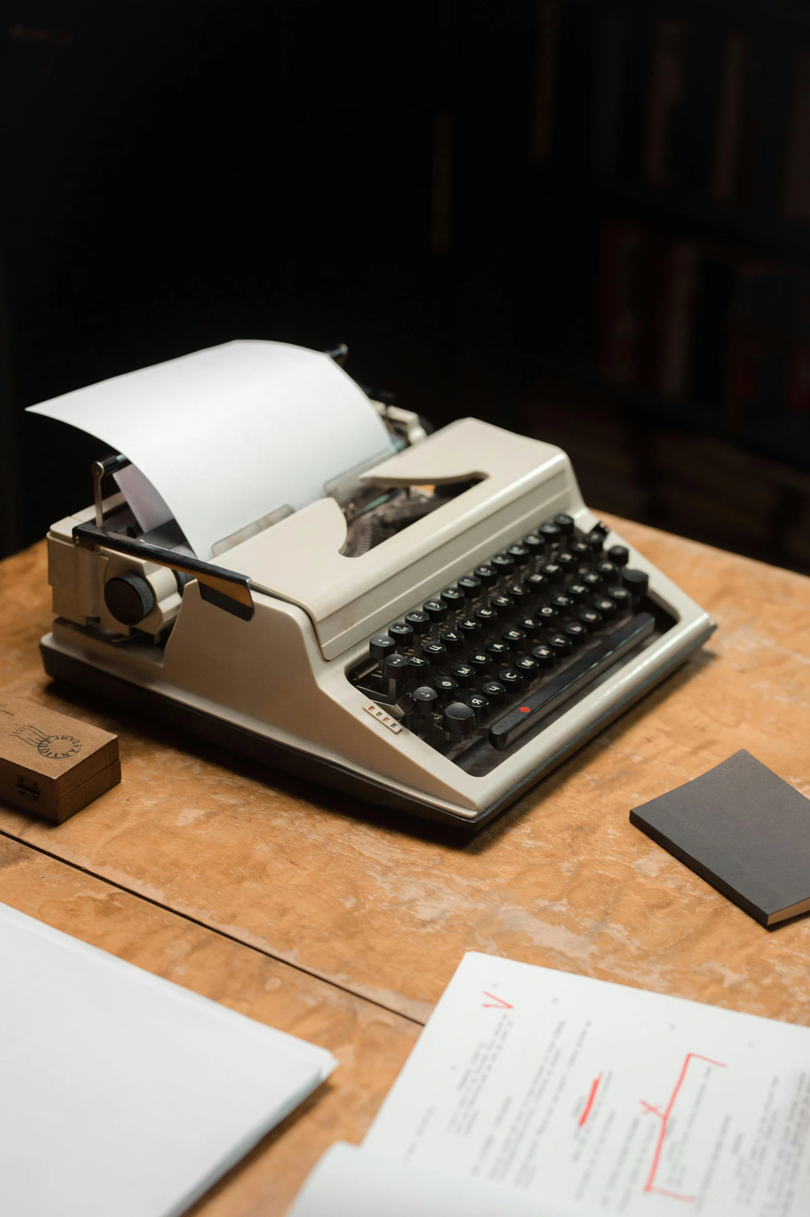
- Compute the norm of the vector from the typewriter keyboard at x=511, y=640 to the curled blank paper at x=231, y=431. [millimeters] A rough figure will do.
- 196 mm or so.
- Please determine how far apart the surface at x=10, y=963 and the space bar at x=568, y=681 are. [millimeters] A rough figure will do.
- Best guess: 337 mm.
- Which one is farther, camera-wise: the surface at x=10, y=963 or the curled blank paper at x=231, y=431?
- My answer is the curled blank paper at x=231, y=431.
- Which one's nearer, the surface at x=208, y=1035 or the surface at x=128, y=401?
- The closer one is the surface at x=208, y=1035.
- depth from camera for the typewriter keyboard
[millimeters] A rough figure will do.
- That's 970 mm.
- So how far away from us is the space bar in this picture, in millimeters? A rough figure will do.
- Approximately 969 mm.
- How far into the scene is the surface at x=238, y=469, counting from the camera, in millimeters? A rough figure will do.
- Around 977 mm.
